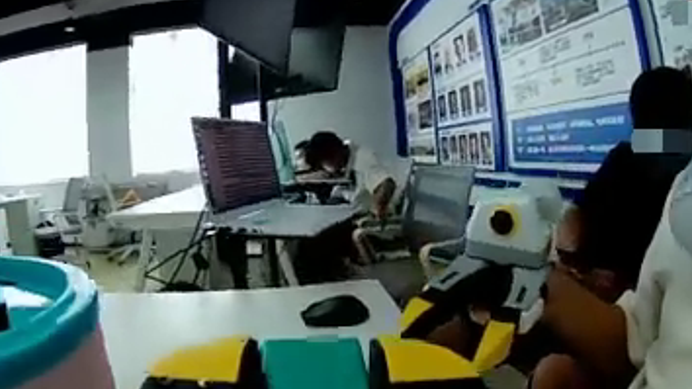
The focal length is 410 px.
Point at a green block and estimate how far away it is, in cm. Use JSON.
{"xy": [317, 374], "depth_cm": 9.7}
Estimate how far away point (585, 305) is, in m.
0.377
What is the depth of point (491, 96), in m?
2.399
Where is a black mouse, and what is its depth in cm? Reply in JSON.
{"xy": [335, 311], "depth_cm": 57.1}
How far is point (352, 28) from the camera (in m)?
4.718
